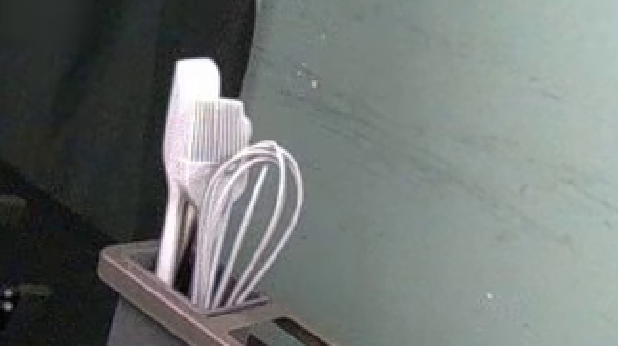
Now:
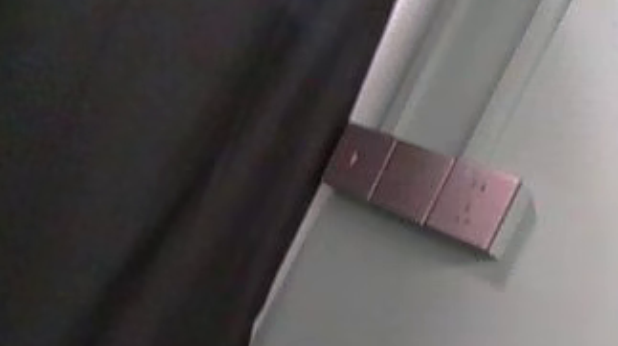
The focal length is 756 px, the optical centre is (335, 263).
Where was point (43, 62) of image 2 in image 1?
out of view
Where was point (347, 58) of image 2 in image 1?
out of view
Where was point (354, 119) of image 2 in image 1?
out of view
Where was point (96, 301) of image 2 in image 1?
out of view
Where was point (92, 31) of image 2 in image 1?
out of view
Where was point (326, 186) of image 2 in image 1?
out of view
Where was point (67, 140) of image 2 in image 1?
out of view
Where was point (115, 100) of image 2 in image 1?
out of view
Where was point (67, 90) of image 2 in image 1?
out of view
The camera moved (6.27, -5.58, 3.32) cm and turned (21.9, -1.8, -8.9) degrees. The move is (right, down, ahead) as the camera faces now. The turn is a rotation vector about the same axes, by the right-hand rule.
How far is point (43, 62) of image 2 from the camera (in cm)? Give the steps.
Match in image 1: out of view, so can't triangulate
Estimated depth ≈ 78.5 cm
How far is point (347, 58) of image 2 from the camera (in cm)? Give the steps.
Match in image 1: out of view, so can't triangulate
Estimated depth ≈ 94.0 cm
